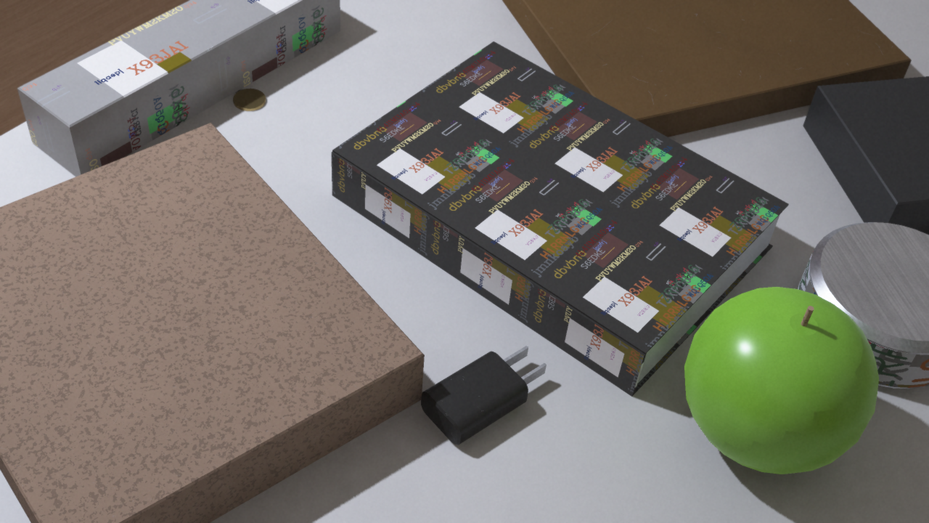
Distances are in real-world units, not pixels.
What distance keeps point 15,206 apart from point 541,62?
1.059 ft

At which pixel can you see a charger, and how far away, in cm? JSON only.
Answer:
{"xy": [477, 395], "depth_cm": 50.8}

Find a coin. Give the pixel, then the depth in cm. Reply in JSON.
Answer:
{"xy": [249, 99], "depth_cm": 65.8}

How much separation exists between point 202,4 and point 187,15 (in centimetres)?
1.3

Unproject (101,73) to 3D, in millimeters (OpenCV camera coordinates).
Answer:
(-194, -100, 608)

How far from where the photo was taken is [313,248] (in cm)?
53.7

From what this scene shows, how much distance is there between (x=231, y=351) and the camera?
49.2cm

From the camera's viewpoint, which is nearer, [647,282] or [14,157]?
[647,282]

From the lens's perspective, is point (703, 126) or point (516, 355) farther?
point (703, 126)

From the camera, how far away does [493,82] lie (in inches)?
25.05

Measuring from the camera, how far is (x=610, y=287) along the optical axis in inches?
21.11

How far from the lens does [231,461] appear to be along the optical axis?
1.492 ft

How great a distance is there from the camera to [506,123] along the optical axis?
0.613m

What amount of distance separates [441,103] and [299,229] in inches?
4.85

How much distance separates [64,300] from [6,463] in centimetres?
8.5

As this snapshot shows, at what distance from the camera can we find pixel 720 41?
698mm

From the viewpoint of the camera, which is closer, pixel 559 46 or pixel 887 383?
pixel 887 383

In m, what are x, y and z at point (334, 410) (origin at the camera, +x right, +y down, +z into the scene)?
(-0.055, 0.063, 0.480)

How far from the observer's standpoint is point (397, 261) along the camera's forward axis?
1.909ft
